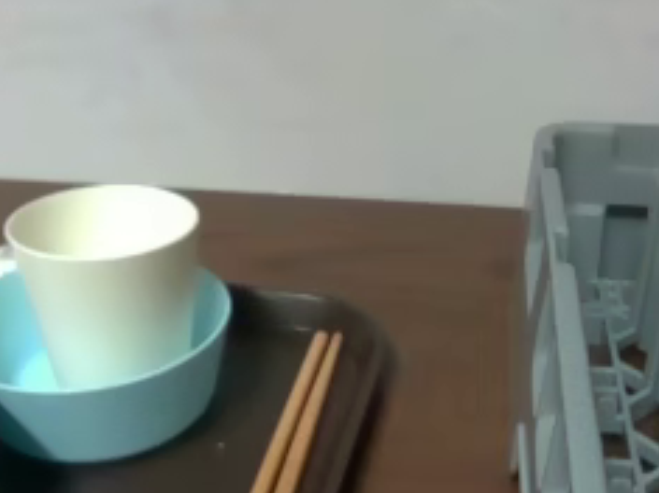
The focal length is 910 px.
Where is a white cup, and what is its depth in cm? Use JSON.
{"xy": [133, 275], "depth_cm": 34.6}
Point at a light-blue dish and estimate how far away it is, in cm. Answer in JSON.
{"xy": [63, 424], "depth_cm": 35.2}
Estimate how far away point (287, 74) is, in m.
0.588
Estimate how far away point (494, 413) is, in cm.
41.3
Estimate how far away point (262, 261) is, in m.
0.539
